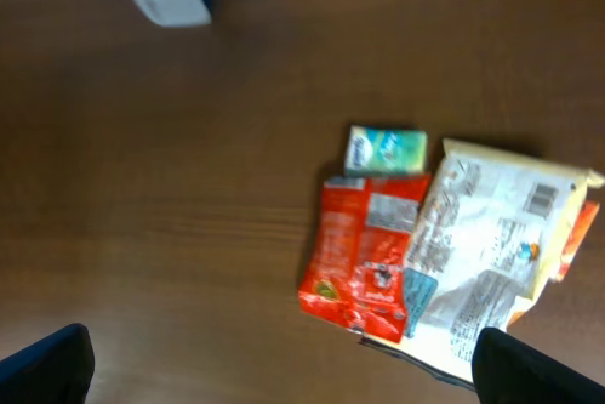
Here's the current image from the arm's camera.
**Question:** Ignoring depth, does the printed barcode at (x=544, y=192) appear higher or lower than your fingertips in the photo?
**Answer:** higher

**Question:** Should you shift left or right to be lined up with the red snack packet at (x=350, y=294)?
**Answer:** right

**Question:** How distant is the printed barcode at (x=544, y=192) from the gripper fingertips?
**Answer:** approx. 12.3 inches

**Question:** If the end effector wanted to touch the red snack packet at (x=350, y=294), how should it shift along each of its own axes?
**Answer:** 2.6 inches right, 6.6 inches down, 9.3 inches forward

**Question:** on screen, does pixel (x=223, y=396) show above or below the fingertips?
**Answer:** below

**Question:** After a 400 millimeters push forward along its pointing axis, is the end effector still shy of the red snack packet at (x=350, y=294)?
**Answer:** no

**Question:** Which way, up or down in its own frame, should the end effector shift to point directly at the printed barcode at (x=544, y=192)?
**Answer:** down

